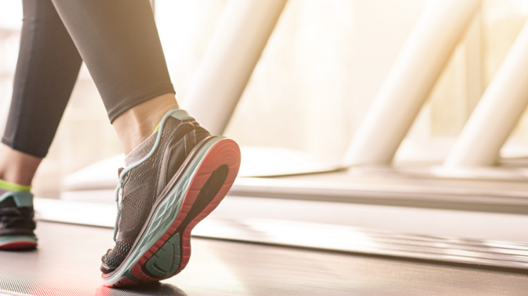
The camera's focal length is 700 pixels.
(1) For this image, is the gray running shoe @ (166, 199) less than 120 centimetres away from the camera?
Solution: Yep.
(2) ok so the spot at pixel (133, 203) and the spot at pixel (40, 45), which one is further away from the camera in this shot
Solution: The spot at pixel (40, 45).
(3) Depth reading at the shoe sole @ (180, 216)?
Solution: 87.7 centimetres.
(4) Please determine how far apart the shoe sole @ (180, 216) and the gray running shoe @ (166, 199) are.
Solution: 2.9 centimetres.
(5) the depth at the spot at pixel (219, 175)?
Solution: 88.6 centimetres.
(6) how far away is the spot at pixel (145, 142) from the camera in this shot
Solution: 91.9 centimetres.
